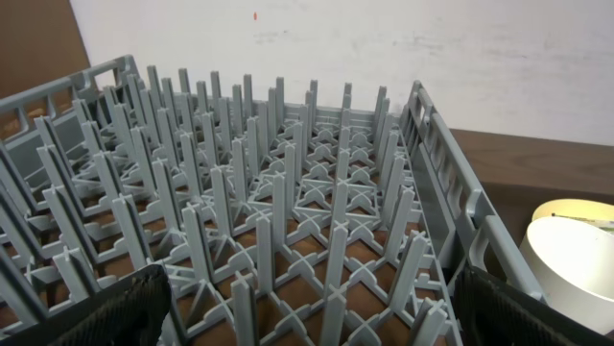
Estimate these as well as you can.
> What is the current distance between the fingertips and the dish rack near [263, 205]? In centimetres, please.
25.5 cm.
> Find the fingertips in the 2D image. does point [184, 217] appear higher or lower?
Higher.
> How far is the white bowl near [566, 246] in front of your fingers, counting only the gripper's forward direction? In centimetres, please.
19.6 cm.
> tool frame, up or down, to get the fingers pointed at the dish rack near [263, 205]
Down.
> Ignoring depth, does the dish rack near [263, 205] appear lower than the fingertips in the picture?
No.
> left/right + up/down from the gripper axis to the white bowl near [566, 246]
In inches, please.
11.0 in to the right and 5.7 in down.
